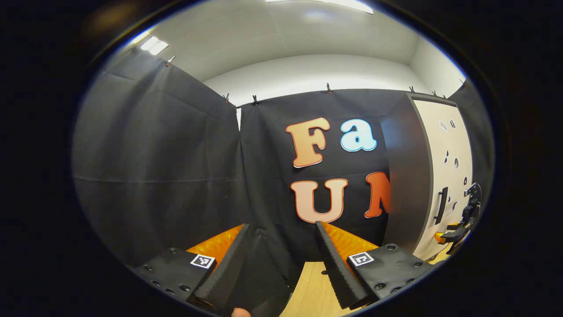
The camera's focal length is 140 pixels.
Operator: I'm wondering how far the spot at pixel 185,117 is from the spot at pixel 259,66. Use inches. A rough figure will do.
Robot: I'd say 65 in.
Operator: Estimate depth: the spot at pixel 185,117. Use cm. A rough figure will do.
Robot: Depth: 49 cm.
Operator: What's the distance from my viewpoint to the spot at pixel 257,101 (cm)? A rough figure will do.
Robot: Its depth is about 106 cm.
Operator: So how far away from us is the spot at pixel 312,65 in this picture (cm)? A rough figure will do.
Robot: Looks like 133 cm.
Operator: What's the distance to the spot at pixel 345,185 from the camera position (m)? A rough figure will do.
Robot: Approximately 0.77 m.
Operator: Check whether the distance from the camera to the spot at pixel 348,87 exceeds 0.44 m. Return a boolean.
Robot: true
